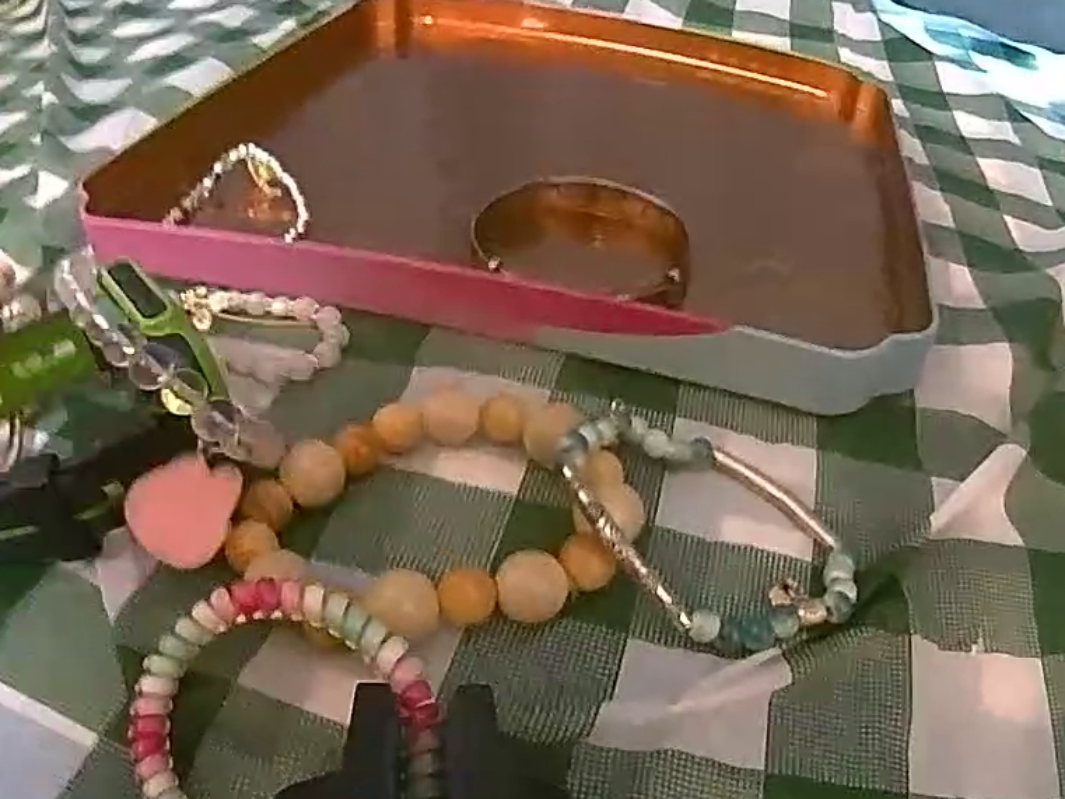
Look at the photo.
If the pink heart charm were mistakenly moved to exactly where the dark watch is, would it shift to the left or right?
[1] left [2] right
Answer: [1]
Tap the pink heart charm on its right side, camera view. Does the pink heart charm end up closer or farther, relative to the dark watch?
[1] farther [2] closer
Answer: [2]
